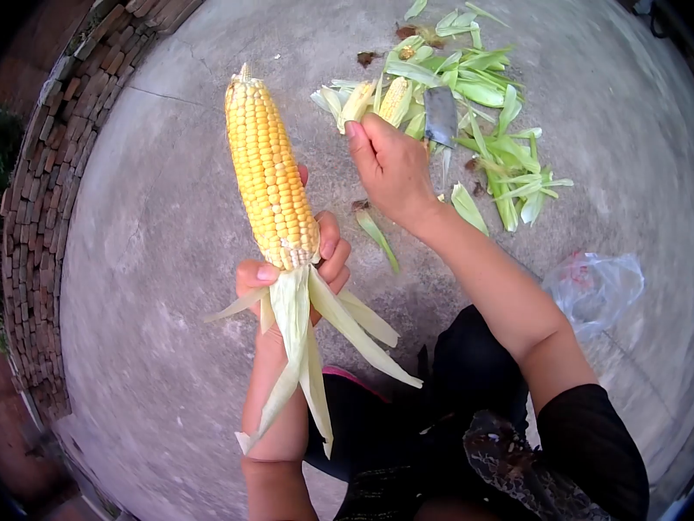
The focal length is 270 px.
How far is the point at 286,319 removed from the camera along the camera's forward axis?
7.60 inches

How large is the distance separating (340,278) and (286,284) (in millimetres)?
51

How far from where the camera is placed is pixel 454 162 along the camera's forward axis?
612mm

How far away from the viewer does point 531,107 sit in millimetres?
591

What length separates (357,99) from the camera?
0.59 meters

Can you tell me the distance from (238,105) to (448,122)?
609 millimetres

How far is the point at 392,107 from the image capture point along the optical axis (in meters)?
0.57

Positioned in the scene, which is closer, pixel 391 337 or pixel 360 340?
pixel 360 340

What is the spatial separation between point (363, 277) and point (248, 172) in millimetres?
488

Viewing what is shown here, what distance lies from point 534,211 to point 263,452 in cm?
78.0

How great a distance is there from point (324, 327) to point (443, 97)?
0.70 m

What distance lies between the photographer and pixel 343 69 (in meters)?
0.64

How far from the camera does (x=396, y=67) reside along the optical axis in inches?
23.58

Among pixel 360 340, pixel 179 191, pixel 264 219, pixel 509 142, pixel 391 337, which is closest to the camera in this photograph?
pixel 264 219

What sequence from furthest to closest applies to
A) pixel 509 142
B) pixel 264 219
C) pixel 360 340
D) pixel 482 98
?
pixel 482 98 > pixel 509 142 > pixel 360 340 > pixel 264 219

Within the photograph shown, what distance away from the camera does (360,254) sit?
64.1 centimetres

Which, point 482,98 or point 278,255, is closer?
point 278,255

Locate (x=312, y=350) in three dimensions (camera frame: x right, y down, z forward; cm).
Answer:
(-3.2, 8.1, 23.3)

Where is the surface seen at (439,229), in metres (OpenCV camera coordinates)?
(0.085, -0.029, 0.233)

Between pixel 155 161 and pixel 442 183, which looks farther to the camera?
pixel 155 161

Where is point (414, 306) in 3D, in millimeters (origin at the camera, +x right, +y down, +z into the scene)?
(166, 112, 639)

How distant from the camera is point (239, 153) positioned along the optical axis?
0.578 ft

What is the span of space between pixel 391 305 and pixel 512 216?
38.4 centimetres
